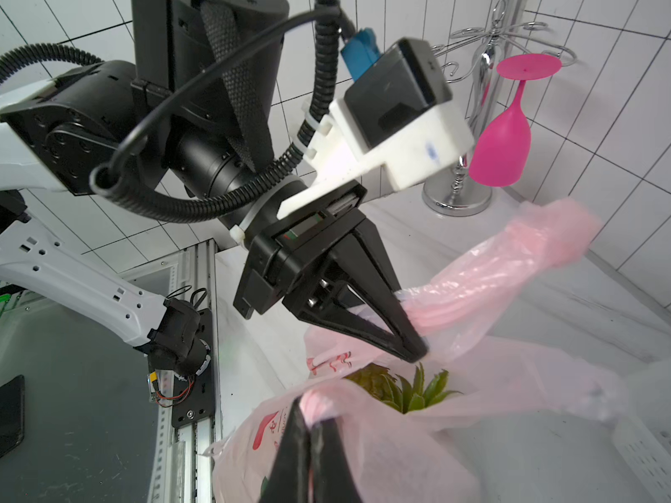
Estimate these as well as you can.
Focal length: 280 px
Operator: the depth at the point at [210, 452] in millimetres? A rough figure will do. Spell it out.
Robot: four hundred nine millimetres
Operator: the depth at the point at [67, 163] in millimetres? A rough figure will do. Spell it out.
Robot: one hundred fifty-five millimetres
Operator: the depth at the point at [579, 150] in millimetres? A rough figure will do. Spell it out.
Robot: five hundred sixty-eight millimetres
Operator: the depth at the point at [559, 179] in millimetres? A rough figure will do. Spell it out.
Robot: six hundred eighteen millimetres
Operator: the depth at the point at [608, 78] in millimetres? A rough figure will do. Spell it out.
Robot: four hundred ninety-seven millimetres
